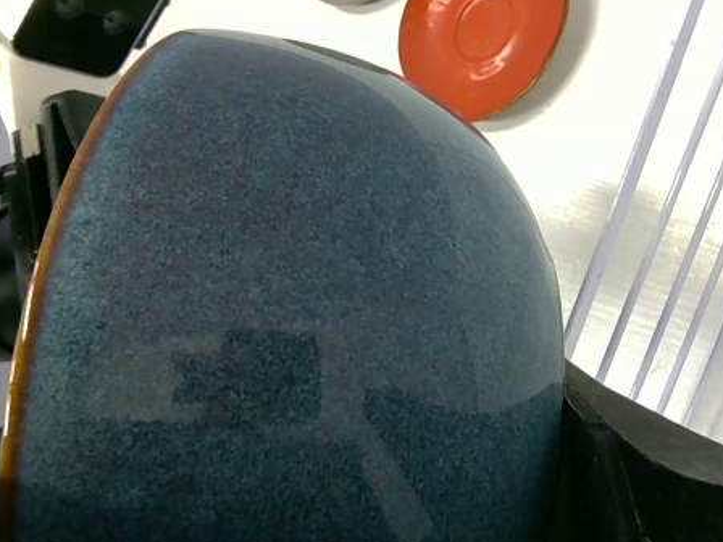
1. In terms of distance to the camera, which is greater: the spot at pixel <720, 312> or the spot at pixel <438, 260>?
The spot at pixel <720, 312>
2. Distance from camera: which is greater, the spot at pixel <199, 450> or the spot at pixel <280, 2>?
The spot at pixel <280, 2>
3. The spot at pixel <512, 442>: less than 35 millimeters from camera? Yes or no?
No
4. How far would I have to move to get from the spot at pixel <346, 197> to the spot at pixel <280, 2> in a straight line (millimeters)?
Approx. 504 millimeters
